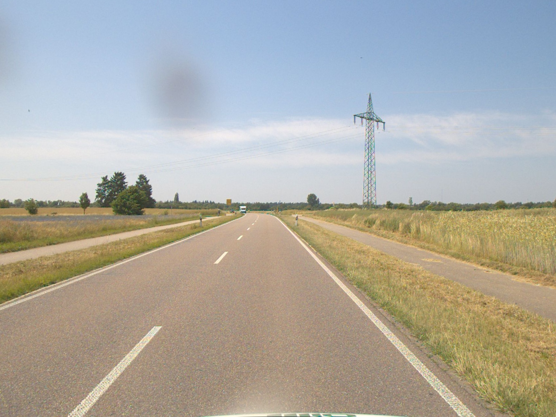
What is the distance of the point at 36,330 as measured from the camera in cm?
720

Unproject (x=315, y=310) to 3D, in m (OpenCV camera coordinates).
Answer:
(0.56, 1.47, 8.49)

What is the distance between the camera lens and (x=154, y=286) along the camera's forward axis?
11.1 metres

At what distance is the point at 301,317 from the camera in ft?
26.2

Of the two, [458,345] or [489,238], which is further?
[489,238]

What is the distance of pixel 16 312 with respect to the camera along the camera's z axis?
8.40m

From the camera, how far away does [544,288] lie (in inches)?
531

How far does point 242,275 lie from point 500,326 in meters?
6.56

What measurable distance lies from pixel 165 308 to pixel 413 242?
839 inches

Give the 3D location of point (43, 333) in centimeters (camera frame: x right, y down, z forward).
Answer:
(-286, 146, 689)

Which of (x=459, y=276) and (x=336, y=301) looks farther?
(x=459, y=276)

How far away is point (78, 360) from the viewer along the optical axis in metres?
5.76

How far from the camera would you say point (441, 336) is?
6.31m

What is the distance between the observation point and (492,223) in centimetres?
2122

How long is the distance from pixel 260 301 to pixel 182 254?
1002 cm

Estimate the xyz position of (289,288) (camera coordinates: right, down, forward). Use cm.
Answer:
(22, 147, 1077)

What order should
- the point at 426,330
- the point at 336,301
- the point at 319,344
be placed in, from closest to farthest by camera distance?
the point at 319,344
the point at 426,330
the point at 336,301

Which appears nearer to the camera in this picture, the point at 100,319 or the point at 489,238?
the point at 100,319

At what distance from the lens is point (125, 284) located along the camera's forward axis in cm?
1142

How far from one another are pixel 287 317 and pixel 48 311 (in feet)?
12.2

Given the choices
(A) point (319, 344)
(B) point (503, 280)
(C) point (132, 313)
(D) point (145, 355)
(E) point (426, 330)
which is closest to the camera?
(D) point (145, 355)

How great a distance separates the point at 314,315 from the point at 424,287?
4.22 metres

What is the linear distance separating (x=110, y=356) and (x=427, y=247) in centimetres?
2126
